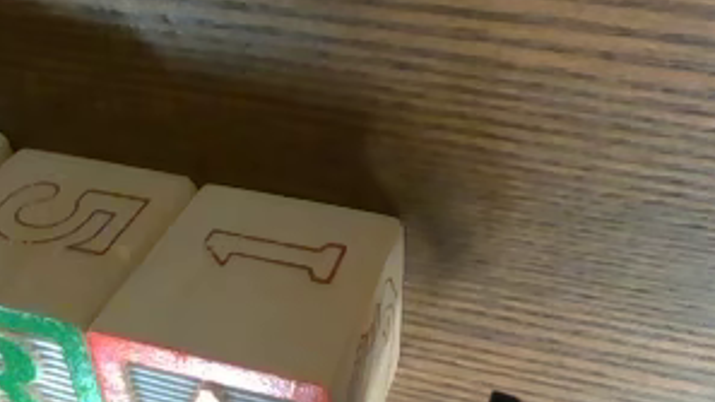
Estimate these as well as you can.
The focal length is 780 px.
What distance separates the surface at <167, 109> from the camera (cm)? 10.7 cm
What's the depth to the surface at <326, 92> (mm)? 98 mm
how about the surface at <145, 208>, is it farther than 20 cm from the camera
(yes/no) no
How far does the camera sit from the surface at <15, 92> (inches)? 4.4 in
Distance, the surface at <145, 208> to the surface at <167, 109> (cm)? 1.4 cm
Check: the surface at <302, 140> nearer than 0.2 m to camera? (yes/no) yes
